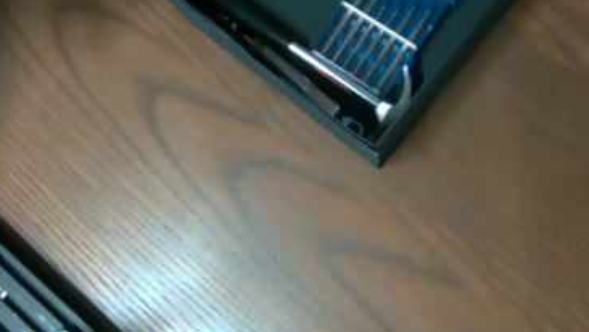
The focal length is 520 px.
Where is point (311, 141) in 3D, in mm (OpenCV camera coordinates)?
(14, -19, 417)

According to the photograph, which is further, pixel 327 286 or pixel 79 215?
pixel 79 215

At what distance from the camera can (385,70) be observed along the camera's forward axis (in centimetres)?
40.1

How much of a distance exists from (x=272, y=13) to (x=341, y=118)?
0.104 meters

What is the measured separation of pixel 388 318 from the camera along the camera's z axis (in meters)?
0.390

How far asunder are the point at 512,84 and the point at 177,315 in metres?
0.319

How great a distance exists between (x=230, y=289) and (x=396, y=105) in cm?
19.1

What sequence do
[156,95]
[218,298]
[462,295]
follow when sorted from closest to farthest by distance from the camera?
[462,295] < [218,298] < [156,95]

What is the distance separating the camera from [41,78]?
0.459 meters

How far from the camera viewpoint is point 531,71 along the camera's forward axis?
1.310ft

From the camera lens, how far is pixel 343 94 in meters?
0.400

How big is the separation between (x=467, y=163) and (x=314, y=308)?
163mm

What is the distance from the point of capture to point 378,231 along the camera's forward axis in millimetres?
400

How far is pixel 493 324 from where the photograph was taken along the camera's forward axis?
37.8 centimetres

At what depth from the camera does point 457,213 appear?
15.48 inches

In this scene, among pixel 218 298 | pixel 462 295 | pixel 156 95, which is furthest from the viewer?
pixel 156 95

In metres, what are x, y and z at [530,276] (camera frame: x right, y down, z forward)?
(0.177, 0.083, 0.379)

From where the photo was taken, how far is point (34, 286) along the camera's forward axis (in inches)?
16.43

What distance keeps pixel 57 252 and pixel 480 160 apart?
1.151 ft

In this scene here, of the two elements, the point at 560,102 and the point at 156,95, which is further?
the point at 156,95

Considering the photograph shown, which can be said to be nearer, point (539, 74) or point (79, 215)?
point (539, 74)

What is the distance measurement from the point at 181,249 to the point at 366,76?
200 mm

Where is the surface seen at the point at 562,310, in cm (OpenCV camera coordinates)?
(19.9, 10.7, 37.2)
